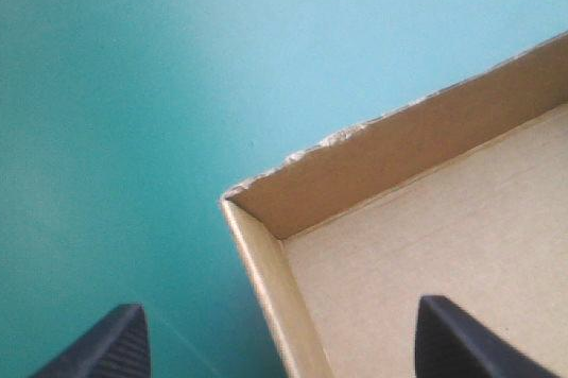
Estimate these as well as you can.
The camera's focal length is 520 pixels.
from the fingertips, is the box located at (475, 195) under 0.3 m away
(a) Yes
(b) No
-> (a) Yes
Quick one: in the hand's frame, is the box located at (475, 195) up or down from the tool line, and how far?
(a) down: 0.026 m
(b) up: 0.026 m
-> (a) down: 0.026 m
